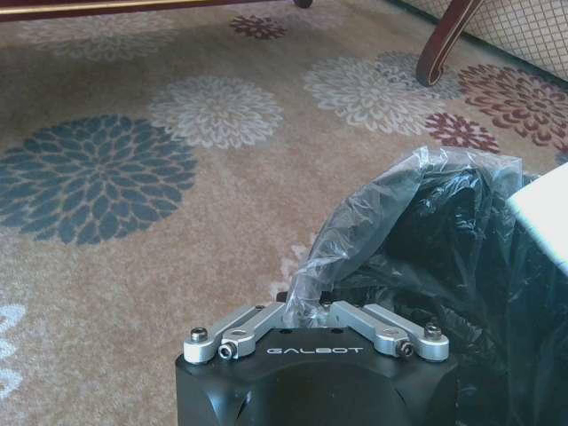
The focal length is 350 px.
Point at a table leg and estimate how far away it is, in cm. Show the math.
Location: (443, 44)
Endpoints: (433, 31), (454, 43)
Apparent size = √((454 - 433)² + (43 - 31)²) = 24 px
True size ≈ 7.7 cm
Distance = focal length · true size / apparent size = 350 · 7.7 / 24 = 112.3 cm
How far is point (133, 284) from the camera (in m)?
0.55
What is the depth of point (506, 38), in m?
1.36
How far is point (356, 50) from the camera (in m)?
1.27
